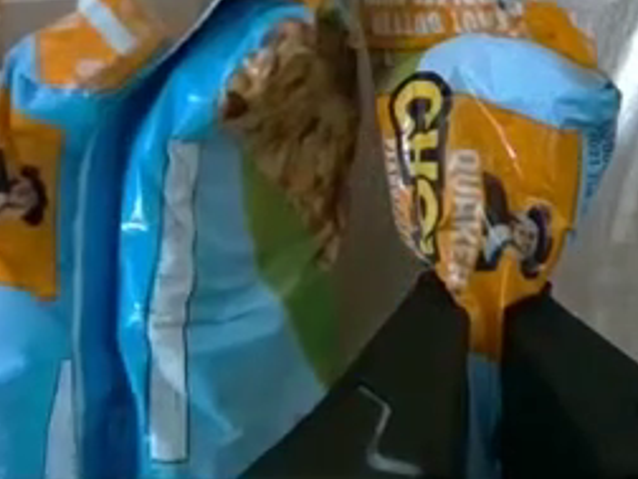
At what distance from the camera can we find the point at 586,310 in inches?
5.41

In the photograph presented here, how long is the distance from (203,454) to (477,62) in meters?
0.063

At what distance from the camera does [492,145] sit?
94 mm

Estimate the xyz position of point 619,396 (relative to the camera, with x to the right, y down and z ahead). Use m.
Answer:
(0.026, 0.014, 0.070)

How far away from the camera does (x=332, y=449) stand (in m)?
0.064

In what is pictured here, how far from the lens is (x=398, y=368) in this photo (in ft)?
0.254

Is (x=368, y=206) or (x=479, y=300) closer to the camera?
(x=479, y=300)

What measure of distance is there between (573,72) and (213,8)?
0.048 m

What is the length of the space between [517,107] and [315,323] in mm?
45

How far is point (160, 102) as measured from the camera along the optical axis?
107 mm

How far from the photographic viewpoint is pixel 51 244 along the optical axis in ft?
0.377

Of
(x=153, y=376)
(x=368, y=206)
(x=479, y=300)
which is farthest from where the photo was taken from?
(x=368, y=206)

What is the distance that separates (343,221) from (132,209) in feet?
0.109

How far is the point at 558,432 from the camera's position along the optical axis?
70 millimetres

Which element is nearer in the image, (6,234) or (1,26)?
(6,234)

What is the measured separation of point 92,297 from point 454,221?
51mm

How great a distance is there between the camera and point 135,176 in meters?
0.109

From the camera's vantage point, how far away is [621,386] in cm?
7.2

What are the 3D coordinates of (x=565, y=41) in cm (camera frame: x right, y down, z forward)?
(3.1, -2.4, 9.8)

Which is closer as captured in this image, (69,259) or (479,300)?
(479,300)

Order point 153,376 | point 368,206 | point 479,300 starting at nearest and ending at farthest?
point 479,300, point 153,376, point 368,206

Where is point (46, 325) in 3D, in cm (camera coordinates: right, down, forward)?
(-3.7, 1.1, 11.7)

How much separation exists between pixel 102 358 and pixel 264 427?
2.4 centimetres
